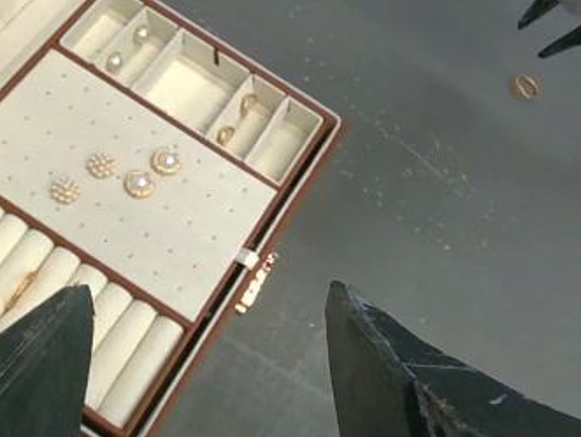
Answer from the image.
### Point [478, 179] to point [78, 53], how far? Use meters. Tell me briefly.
Measured point to point, point [478, 179] and point [78, 53] are 0.286m apart.

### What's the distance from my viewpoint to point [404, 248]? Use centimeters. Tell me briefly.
Measured from the camera, point [404, 248] is 45.8cm away.

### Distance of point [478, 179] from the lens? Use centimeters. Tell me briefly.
From where the picture was taken, point [478, 179] is about 49.8cm away.

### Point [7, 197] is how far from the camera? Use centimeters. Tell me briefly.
The distance from the camera to point [7, 197] is 32.4cm.

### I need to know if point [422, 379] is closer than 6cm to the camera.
No.

